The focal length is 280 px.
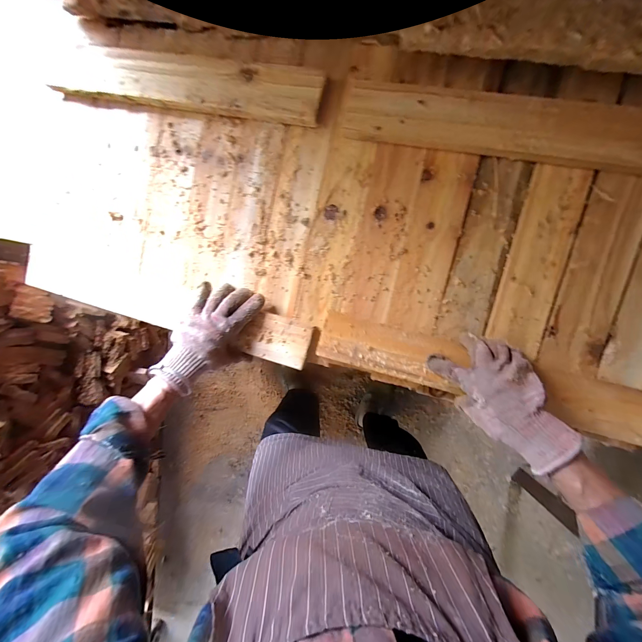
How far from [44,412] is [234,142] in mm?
794

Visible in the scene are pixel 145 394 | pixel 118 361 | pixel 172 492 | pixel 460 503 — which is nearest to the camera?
pixel 145 394

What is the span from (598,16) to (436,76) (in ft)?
0.558

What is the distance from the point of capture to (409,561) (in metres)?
0.226

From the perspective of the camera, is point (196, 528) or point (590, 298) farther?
point (196, 528)

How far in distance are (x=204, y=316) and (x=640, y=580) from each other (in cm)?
53.5

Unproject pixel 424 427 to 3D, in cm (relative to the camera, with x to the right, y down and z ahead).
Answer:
(40.2, 41.5, 109.1)

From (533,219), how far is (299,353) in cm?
38.7

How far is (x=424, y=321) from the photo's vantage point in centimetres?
42.3

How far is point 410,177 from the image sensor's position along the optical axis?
416 millimetres

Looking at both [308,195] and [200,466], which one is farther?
[200,466]

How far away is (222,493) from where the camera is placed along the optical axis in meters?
1.316

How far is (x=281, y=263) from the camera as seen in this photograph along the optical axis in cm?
45.4

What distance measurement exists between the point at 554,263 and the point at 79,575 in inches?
23.65

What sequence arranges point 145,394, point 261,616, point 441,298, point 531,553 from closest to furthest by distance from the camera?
point 261,616, point 145,394, point 441,298, point 531,553

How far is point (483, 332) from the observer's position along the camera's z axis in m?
0.412

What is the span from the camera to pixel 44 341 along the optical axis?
69.4cm

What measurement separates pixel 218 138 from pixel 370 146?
250 millimetres

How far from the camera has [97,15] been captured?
0.487 meters

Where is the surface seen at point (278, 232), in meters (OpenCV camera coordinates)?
(-0.069, -0.143, 0.451)

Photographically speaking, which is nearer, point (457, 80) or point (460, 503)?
point (457, 80)

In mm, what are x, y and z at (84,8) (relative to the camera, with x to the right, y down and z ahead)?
(-397, -525, 470)

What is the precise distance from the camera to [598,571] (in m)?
0.266
